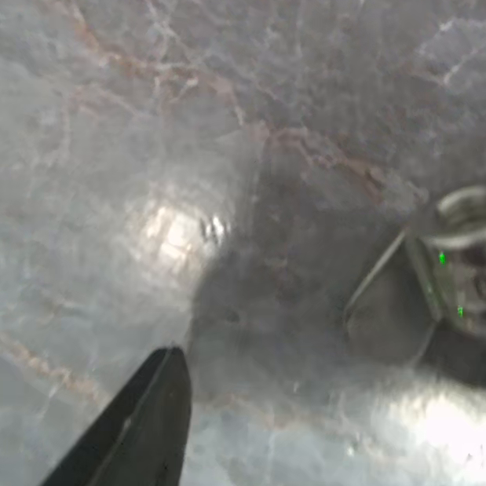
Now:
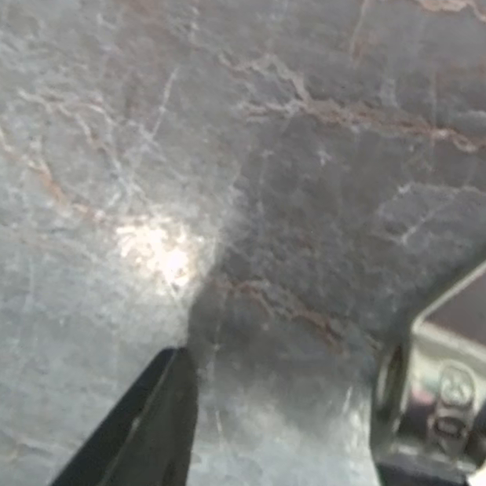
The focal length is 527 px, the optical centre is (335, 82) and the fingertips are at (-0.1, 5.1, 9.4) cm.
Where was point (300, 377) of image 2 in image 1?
[340, 228]
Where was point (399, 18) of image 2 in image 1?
out of view
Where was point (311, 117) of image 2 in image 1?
out of view
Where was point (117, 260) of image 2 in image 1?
[153, 109]
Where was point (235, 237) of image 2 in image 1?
[273, 82]
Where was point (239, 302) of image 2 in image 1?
[277, 151]
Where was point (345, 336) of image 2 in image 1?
[386, 184]
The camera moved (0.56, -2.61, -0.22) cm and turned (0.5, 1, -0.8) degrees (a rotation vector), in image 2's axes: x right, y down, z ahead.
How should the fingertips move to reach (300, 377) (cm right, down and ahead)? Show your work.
Match in image 1: (340, 228)
Lens distortion: small
Without the rotation = (340, 228) rotated by (-0.5, -1, 0.8) degrees = (329, 233)
Disparity in y = 233 - 377 = -144 px
Pixels from centre = 233 - 82 = 151 px
Depth = (focal length * move down - pixels from centre * move ahead) / disparity = (527 * (-2.61) - 151 * (-0.22)) / (-144) = (-1375.47 - (-33.22)) / (-144) = -1342.25 / (-144) = 9.3 cm
Right of the camera: about -0.6 cm
Down from the camera: about 4.9 cm
Offset = (right, down, depth) - fingertips = (-0.6, 4.9, 9.3) - (-0.1, 5.1, 9.4) = (-0.5, -0.2, -0.1) cm
Would the fingertips close on that exact spot? yes
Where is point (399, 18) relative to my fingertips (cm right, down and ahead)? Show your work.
Match in image 1: out of view, so can't triangulate
Estimated depth: about 9.1 cm
Right of the camera = (x - centre x) * depth / focal length = (399 - 335) * 9.1 / 527 = 1.1 cm
Down from the camera = (y - centre y) * depth / focal length = (18 - 82) * 9.1 / 527 = -1.1 cm
Offset = (right, down, depth) - fingertips = (1.1, -1.1, 9.1) - (-0.1, 5.1, 9.4) = (1.2, -6.2, -0.3) cm
Would the fingertips close on that exact spot? no
